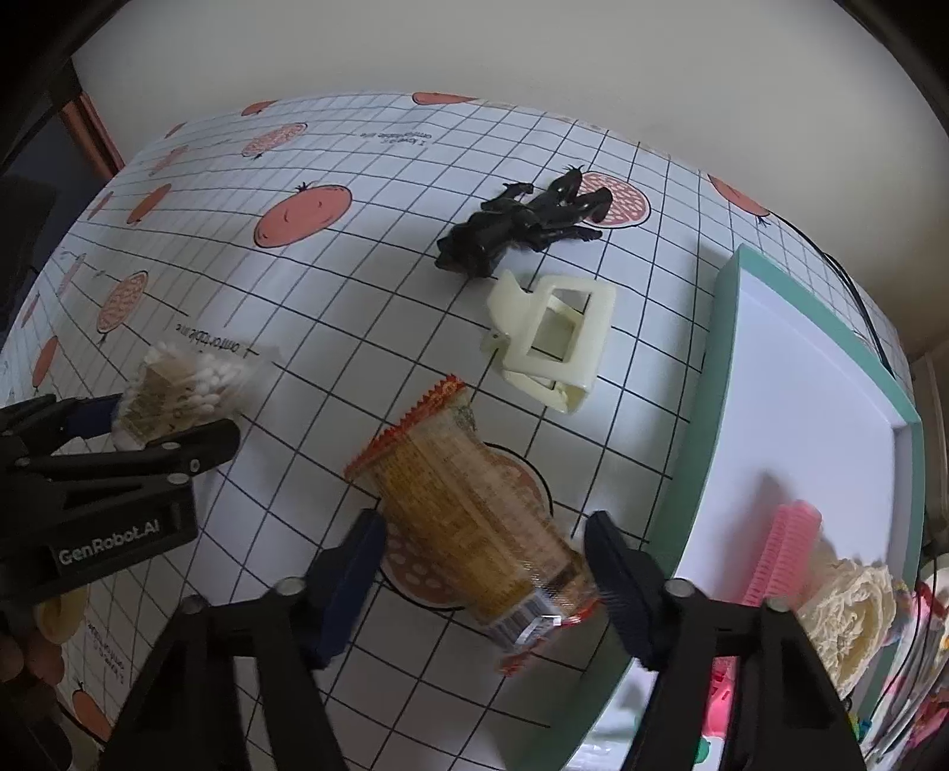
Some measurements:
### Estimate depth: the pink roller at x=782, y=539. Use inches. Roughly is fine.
4 inches.

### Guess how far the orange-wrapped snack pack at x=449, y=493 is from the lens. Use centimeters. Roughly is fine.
11 centimeters.

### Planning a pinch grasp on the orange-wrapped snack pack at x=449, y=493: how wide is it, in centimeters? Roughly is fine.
4 centimeters.

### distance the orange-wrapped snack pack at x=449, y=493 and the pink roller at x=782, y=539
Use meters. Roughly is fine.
0.14 meters.

